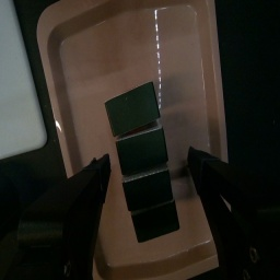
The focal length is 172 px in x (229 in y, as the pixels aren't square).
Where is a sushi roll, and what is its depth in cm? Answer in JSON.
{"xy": [142, 159], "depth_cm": 13.6}
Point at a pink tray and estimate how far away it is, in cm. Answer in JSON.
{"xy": [75, 77], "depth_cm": 15.9}
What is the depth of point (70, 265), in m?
0.077
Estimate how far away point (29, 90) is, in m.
0.158
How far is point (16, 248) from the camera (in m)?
0.181
